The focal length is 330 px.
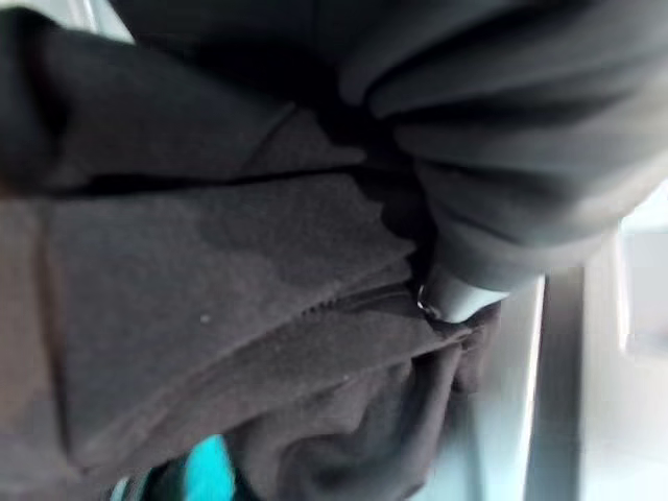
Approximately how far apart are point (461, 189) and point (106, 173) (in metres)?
0.079

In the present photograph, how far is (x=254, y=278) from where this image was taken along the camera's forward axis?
3.11 inches

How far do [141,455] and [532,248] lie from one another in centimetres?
9.4

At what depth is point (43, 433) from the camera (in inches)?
2.38

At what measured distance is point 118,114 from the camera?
0.243ft

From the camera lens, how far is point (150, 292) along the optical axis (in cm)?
7.0

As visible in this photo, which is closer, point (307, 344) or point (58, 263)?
point (58, 263)

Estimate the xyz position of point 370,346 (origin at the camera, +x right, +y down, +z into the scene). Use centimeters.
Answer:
(0.8, 2.2, 9.3)

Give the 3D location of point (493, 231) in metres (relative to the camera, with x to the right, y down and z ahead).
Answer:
(0.032, -0.008, 0.068)

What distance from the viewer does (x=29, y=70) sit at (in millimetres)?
64

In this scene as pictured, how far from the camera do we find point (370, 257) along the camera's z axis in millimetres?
81

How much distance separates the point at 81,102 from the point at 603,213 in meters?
0.108

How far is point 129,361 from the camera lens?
67 millimetres

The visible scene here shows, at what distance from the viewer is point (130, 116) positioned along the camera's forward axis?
0.245 feet

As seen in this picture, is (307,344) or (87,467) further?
(307,344)

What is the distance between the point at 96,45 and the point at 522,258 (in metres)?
0.104

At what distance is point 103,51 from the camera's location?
0.237 ft

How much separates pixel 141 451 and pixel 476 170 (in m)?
0.092

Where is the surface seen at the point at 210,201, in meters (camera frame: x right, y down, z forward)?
(-0.030, -0.016, 0.075)
